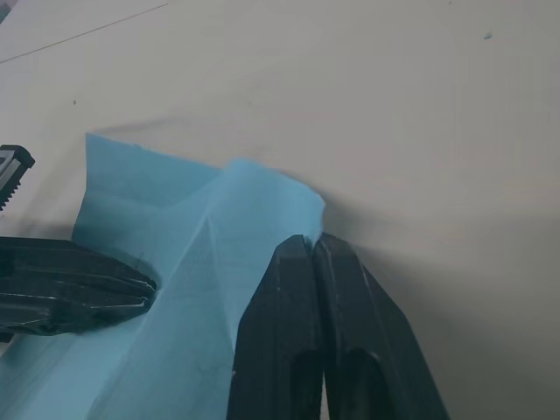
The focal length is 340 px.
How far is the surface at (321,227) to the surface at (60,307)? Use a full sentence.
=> The estimated distance from the surface at (60,307) to the surface at (321,227) is 9.3 centimeters.
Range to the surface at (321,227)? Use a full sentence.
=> The surface at (321,227) sits 10.2 centimeters from the camera.
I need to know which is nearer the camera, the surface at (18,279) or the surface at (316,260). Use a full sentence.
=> Looking at the surface at (18,279) and the surface at (316,260), what sits nearer the lens is the surface at (316,260).
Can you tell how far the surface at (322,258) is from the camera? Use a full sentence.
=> The surface at (322,258) has a depth from the camera of 7.7 centimeters.
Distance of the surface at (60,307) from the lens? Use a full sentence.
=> The distance between the lens and the surface at (60,307) is 11.5 centimeters.
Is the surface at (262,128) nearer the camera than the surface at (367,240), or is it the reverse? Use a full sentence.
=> Looking at the surface at (262,128) and the surface at (367,240), the camera sits closer to the surface at (367,240).
